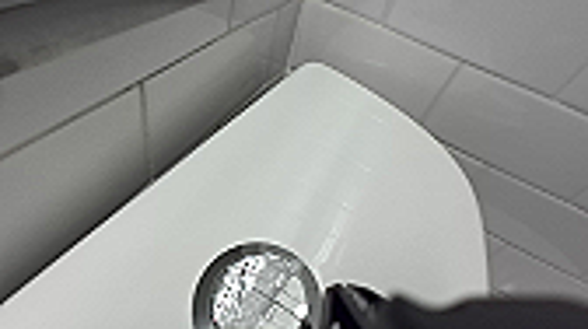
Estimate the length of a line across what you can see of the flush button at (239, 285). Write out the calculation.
Physical size ≈ 6.0 cm
Edge pixels: (197, 285), (316, 285)
Size in the image = 316 − 197 = 119 px
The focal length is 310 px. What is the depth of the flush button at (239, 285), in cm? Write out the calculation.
Depth = focal length × physical size ÷ size in the image = 310 × 6.0 ÷ 119 = 15.6 cm
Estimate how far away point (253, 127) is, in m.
0.243
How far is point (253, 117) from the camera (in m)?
0.251
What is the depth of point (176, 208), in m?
0.182
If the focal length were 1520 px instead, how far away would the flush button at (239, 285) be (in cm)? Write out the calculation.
Depth = focal length × physical size ÷ size in the image = 1520 × 6.0 ÷ 119 = 76.6 cm
